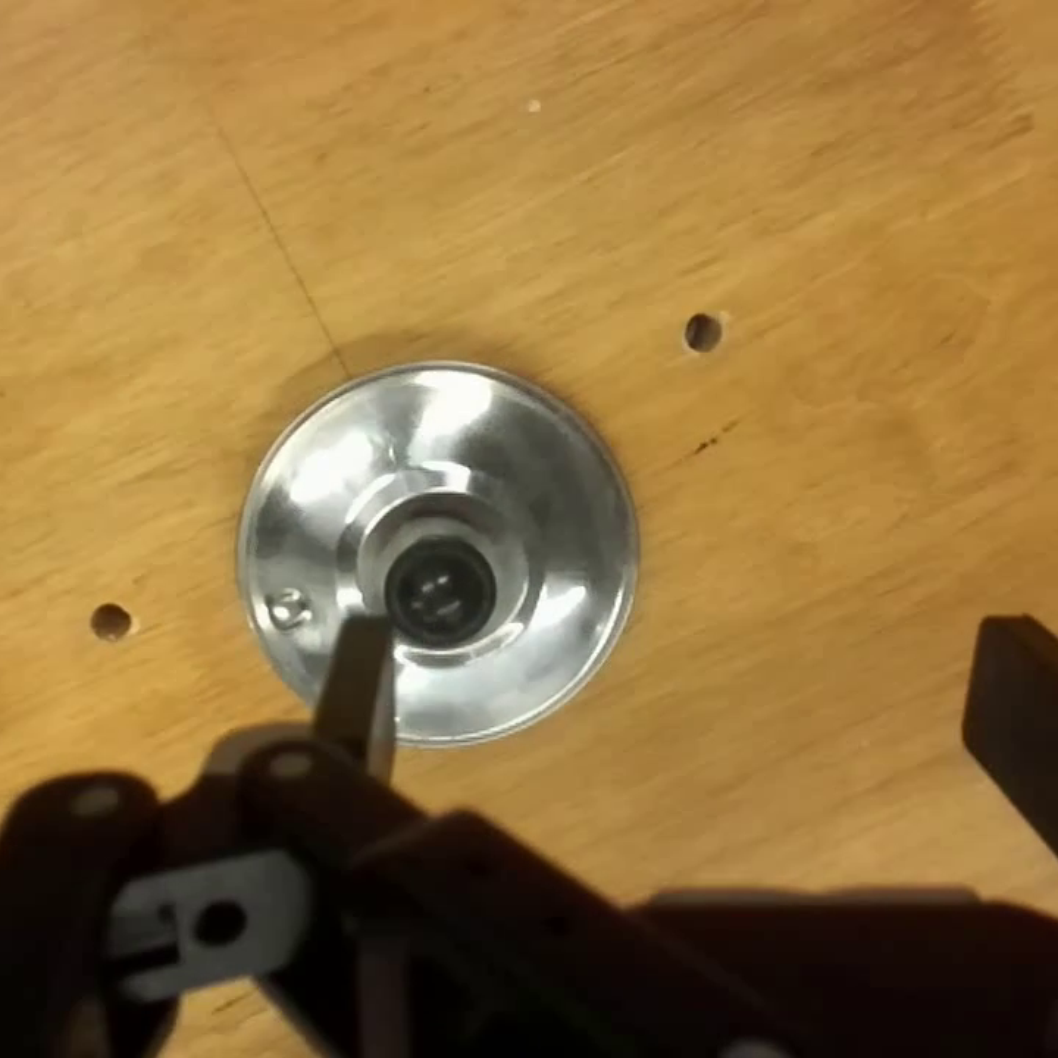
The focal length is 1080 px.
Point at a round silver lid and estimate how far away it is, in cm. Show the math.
Position in the image: (438, 504)
Edges: (257, 474), (621, 628)
Apparent size = sqrt((621 - 257)^2 + (628 - 474)^2) = 395 px
True size ≈ 9.3 cm
Depth = focal length * true size / apparent size = 1080 * 9.3 / 395 = 25.4 cm
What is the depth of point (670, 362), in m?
0.253
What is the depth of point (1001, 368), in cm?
26.0
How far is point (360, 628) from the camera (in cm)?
14.8
